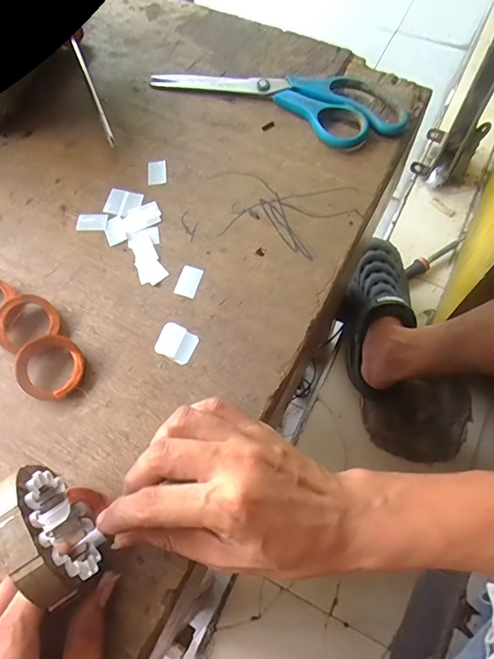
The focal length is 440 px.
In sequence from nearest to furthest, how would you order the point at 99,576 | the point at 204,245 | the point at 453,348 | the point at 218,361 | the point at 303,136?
the point at 99,576 < the point at 218,361 < the point at 204,245 < the point at 303,136 < the point at 453,348

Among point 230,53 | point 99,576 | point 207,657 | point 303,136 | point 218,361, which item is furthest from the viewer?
point 207,657

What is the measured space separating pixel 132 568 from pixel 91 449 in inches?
3.09

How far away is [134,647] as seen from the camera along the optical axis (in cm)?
25.6

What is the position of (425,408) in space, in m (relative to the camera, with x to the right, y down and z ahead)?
(0.315, 0.140, 0.785)

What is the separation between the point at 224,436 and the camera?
253mm

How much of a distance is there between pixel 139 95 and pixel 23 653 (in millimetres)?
429

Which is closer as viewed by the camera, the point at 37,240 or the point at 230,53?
the point at 37,240

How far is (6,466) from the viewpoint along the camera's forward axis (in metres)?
0.296

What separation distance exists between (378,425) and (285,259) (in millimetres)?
515

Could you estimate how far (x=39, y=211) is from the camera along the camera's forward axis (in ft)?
1.225

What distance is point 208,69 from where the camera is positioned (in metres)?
0.432

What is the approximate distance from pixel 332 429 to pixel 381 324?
0.685 feet

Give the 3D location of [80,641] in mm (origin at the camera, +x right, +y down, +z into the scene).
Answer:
(-87, 164, 233)

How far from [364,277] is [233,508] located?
23.72 inches

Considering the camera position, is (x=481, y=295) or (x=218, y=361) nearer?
(x=218, y=361)

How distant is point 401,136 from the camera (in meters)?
0.381

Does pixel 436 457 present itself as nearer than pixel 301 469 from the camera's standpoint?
No

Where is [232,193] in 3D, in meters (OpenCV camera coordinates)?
(-0.012, -0.113, 0.371)

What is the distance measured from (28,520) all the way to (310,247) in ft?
0.845

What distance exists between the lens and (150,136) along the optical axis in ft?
1.318

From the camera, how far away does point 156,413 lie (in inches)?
11.99

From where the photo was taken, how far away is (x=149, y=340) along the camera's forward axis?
326 mm
